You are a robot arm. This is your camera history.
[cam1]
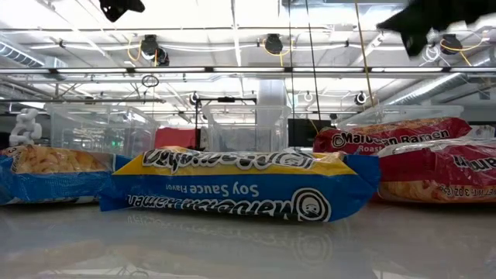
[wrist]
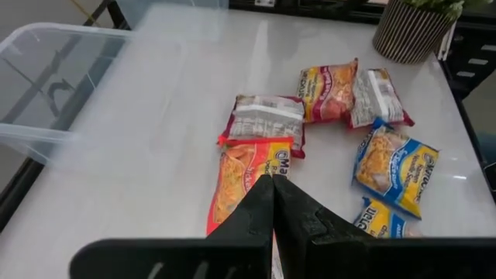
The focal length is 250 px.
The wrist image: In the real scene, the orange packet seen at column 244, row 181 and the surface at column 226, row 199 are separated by 0.035 m, point to point.
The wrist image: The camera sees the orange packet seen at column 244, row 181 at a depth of 0.361 m.
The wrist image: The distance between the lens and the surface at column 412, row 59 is 0.542 m.
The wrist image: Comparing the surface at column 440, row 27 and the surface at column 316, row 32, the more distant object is the surface at column 316, row 32.
